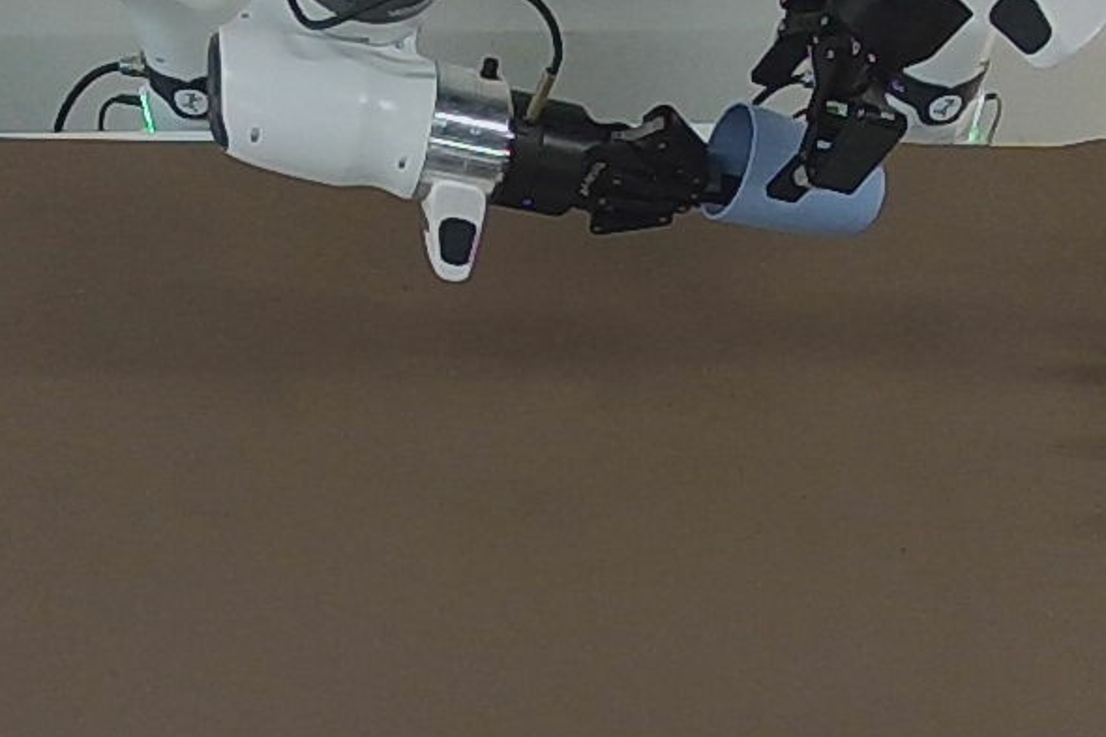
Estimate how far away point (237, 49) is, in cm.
66.1
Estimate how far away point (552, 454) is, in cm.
101.9
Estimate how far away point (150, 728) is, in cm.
87.3
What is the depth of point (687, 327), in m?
1.10
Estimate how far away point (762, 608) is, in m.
0.94
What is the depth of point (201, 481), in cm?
99.6
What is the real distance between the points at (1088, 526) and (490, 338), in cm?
55.2
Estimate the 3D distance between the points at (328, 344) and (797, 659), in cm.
50.6
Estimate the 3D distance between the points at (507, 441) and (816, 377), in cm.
29.6
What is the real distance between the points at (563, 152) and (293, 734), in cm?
48.5
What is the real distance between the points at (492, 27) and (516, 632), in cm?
122.5
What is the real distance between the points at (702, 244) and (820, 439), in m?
0.25
